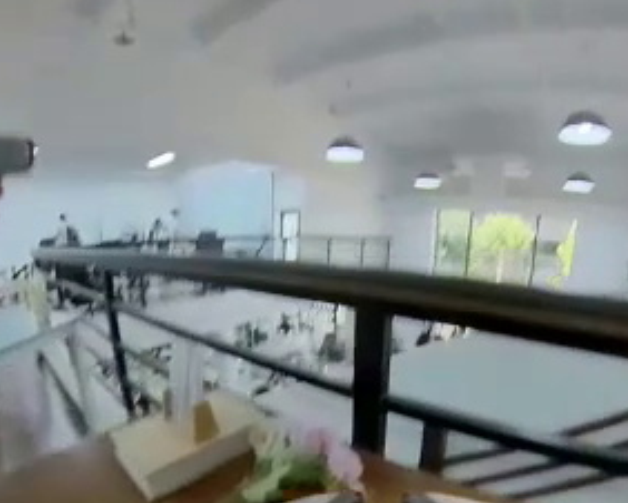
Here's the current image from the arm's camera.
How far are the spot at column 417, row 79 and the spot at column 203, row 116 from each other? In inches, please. ~124.1in
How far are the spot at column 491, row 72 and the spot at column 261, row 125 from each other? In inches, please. ~137.6in
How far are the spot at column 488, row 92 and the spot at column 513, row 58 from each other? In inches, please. ~32.9in
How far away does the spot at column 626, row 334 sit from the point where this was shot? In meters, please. ~0.280m
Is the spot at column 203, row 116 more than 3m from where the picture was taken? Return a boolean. true
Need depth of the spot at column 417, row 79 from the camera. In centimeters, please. ~473.9cm
